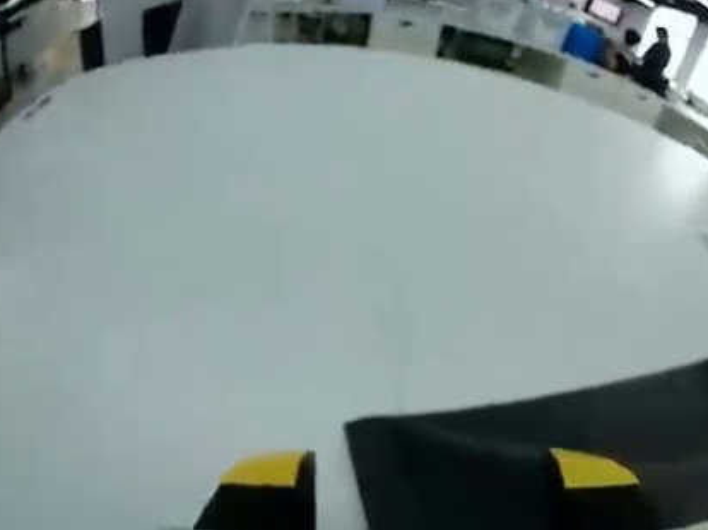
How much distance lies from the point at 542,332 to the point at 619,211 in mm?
254

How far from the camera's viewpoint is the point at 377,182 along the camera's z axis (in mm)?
331

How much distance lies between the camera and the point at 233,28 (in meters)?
0.851

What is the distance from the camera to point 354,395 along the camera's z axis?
0.183 metres

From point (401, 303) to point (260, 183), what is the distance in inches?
7.04

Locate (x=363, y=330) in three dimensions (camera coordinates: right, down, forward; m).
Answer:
(0.005, 0.039, 0.213)

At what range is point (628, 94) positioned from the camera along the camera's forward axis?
1649 millimetres

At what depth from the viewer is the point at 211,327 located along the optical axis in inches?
8.28

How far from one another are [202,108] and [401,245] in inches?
15.48

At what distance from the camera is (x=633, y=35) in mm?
2543

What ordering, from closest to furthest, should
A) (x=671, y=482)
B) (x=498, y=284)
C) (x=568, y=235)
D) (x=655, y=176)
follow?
(x=671, y=482), (x=498, y=284), (x=568, y=235), (x=655, y=176)

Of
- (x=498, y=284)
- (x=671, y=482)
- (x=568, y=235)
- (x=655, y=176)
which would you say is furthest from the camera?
(x=655, y=176)

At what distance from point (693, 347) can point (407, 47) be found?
2137 mm

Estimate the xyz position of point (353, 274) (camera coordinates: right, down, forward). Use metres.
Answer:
(-0.001, 0.006, 0.246)

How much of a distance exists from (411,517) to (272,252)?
0.630ft

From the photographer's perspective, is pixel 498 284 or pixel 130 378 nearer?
pixel 130 378

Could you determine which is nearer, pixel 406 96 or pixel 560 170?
pixel 560 170

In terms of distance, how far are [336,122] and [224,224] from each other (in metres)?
0.220

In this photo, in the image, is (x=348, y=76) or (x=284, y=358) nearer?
(x=284, y=358)

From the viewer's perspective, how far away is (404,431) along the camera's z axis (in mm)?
167

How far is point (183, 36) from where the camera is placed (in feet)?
3.068

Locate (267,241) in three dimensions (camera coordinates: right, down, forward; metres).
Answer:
(-0.065, -0.018, 0.266)

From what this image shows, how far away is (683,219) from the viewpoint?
36.5cm
